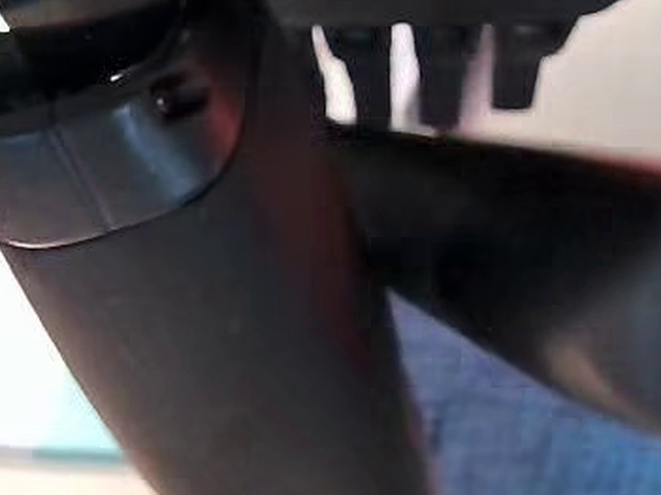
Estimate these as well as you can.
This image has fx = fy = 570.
Depth estimate for the point at x=287, y=110, please. 6.7 cm
how far apart the point at x=185, y=228 and the point at x=541, y=285 4.4 cm
Find the real distance, not the image one, between the point at x=309, y=435 and the point at x=287, y=110. 4.5 cm
Any idea how far the point at x=123, y=298 is from the point at x=177, y=273? 0.7 cm
How far does the camera sit from the point at x=541, y=285? 7.2 cm
The point at x=123, y=298 is how far from the camera? 6.7 cm
Let me know the depth of the point at x=177, y=273. 6.6 cm
